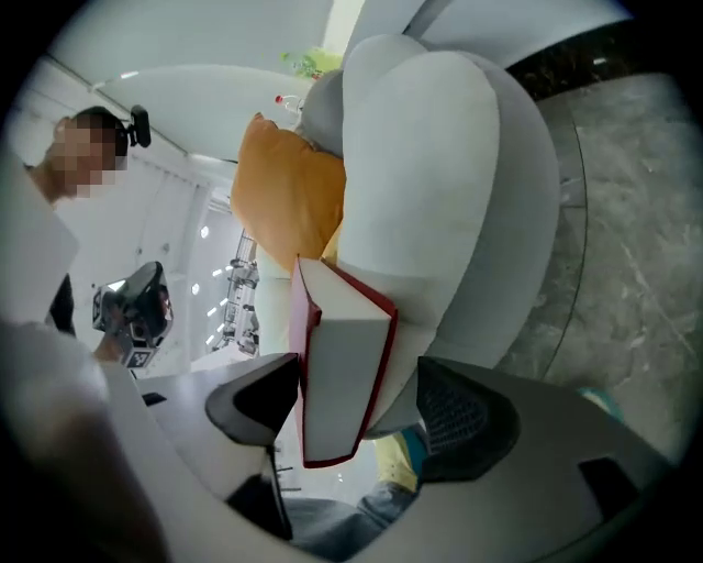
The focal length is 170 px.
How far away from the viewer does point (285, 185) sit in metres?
0.375

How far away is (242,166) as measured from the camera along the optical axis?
0.421 meters

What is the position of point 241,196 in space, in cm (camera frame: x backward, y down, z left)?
(-47.1, -26.5, 37.4)

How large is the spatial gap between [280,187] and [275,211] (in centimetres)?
6.9

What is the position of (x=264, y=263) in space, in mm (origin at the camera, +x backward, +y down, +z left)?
(-620, -46, 351)

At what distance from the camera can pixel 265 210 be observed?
437mm

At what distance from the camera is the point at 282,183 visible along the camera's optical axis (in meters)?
0.375

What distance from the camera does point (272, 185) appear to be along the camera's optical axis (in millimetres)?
388

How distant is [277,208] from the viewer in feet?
1.351

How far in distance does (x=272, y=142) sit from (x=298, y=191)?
0.178m

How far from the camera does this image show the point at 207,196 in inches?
101.15

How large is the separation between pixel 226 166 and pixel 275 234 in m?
2.417

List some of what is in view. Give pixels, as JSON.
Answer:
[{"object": "red book", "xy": [335, 363]}]

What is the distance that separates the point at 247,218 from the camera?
19.54 inches

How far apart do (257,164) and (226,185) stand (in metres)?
2.825
